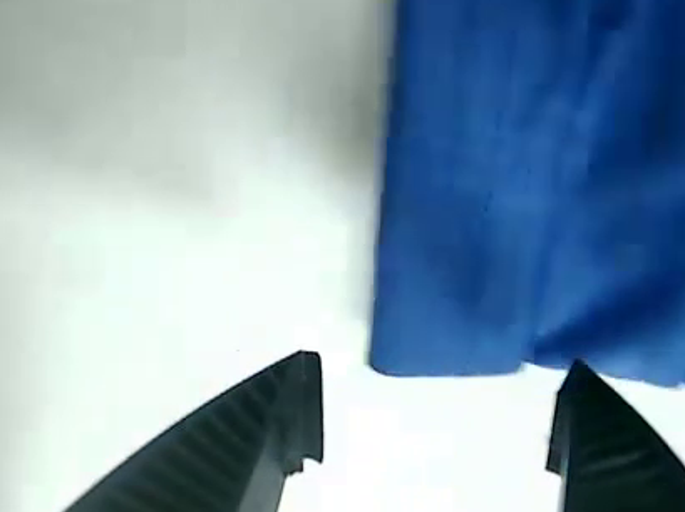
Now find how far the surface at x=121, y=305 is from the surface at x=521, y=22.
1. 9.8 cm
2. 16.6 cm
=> 1
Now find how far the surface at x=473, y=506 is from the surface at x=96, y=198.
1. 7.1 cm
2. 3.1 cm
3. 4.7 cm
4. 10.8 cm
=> 4
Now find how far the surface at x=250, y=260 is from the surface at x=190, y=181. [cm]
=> 2.0 cm
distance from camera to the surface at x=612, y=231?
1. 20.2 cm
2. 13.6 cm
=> 2
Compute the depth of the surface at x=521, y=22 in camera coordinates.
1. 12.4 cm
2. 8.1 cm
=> 1
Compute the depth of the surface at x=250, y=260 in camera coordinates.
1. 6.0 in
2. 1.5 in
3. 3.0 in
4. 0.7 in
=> 1
